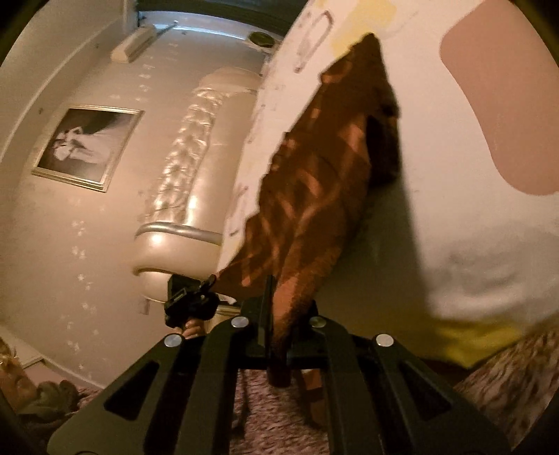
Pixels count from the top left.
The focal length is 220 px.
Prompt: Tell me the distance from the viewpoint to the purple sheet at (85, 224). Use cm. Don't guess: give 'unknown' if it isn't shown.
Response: unknown

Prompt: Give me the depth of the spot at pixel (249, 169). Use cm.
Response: 96.6

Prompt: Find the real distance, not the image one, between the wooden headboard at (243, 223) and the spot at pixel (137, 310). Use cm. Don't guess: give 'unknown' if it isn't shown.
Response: unknown

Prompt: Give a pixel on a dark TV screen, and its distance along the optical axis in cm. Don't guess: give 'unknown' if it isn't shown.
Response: unknown

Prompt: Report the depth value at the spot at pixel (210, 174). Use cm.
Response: 130.9

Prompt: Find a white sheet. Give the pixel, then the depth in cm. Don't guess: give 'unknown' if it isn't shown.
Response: (436, 228), 12.2 cm

